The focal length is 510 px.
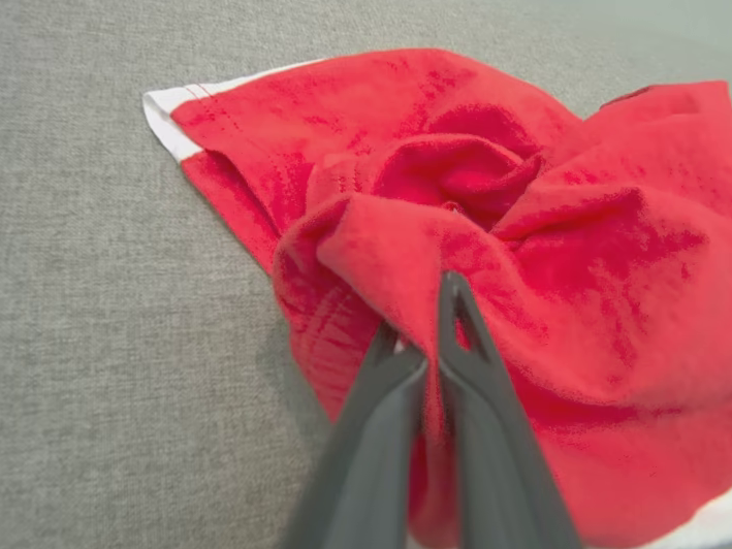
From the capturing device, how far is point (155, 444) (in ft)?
0.42

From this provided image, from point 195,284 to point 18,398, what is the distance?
0.164 feet

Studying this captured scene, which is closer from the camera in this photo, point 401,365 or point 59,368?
point 401,365

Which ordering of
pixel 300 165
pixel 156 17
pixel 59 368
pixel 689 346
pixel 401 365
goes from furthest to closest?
pixel 156 17 → pixel 300 165 → pixel 59 368 → pixel 689 346 → pixel 401 365

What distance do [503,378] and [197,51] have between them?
18.9 centimetres

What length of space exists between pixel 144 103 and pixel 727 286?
0.622ft

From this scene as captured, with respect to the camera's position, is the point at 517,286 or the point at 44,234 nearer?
the point at 517,286

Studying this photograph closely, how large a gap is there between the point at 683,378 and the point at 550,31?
309 mm

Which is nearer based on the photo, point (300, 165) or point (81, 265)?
point (81, 265)

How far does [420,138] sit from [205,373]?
9.8 cm

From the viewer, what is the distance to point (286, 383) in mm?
145

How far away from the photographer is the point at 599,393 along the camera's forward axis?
101mm

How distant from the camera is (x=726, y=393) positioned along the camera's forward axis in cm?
10.7

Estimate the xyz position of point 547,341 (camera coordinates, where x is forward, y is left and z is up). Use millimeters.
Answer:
(110, -42, -15)

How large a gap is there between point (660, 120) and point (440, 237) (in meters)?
0.09

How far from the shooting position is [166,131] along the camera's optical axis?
17.6 cm

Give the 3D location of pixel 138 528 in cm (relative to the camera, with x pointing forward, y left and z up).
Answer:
(12.0, 5.1, -5.8)

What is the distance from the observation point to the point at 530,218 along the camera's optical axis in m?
0.13

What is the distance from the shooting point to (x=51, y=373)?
0.430ft

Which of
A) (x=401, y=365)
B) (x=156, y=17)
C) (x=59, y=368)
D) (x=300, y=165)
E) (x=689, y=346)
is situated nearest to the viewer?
(x=401, y=365)

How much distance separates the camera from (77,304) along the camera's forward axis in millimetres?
141

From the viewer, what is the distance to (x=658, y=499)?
0.11 metres

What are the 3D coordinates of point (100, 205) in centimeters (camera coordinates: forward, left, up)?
(15.7, 7.9, 2.1)
